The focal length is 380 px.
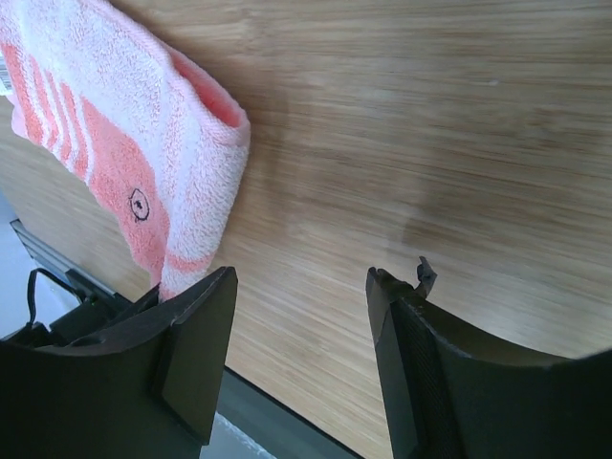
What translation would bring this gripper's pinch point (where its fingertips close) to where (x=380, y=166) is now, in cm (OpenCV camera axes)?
(2.9, -4.1, -1.2)

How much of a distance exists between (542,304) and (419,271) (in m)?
0.043

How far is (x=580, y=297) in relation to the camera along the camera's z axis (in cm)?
11.7

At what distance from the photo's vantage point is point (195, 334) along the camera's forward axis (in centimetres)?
9.5

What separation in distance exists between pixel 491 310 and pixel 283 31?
128mm

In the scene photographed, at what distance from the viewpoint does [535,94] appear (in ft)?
0.319

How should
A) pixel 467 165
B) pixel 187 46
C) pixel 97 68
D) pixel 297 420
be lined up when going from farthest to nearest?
pixel 297 420 > pixel 97 68 > pixel 187 46 > pixel 467 165

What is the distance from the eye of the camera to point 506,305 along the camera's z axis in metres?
0.135

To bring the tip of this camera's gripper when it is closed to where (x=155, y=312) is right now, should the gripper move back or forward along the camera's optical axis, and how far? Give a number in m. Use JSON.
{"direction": "back", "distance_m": 0.055}

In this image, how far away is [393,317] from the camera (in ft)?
0.353

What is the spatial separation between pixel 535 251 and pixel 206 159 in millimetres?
121

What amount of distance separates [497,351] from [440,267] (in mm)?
81

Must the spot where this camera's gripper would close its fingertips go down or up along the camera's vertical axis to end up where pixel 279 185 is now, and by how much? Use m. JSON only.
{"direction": "up", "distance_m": 0.038}

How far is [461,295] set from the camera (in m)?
0.145

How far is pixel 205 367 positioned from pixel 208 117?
0.289 feet

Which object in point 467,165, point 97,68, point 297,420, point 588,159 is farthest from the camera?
point 297,420

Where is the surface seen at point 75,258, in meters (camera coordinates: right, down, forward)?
(-0.311, 0.040, 0.496)

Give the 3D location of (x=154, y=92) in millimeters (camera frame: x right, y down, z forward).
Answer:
(-68, -61, 166)

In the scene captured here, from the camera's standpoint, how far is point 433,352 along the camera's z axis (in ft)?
0.243

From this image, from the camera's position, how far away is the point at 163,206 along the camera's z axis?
8.02 inches

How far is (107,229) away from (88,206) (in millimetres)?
30

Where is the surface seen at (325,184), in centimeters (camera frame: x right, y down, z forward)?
(0.8, -1.9, 15.8)

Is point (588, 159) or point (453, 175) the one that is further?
point (453, 175)

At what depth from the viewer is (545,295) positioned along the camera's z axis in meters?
0.124

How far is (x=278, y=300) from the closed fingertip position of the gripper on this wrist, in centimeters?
8.6

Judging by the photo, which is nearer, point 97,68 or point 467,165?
point 467,165
